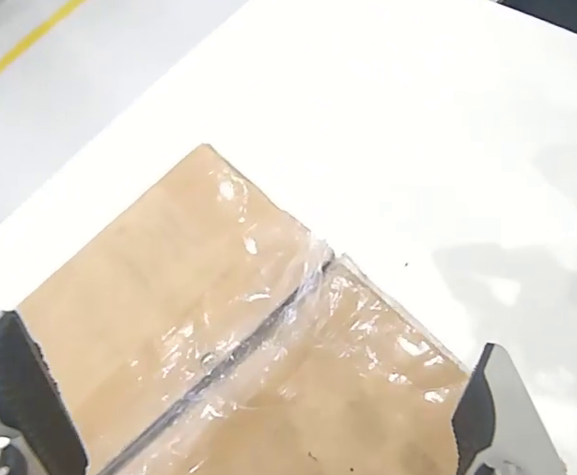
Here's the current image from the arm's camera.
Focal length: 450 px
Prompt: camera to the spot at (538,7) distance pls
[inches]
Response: 46 in

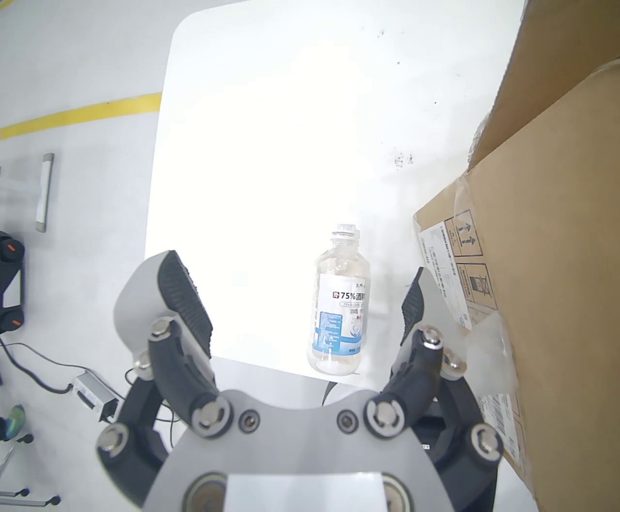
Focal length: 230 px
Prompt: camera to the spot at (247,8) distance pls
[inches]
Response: 14 in

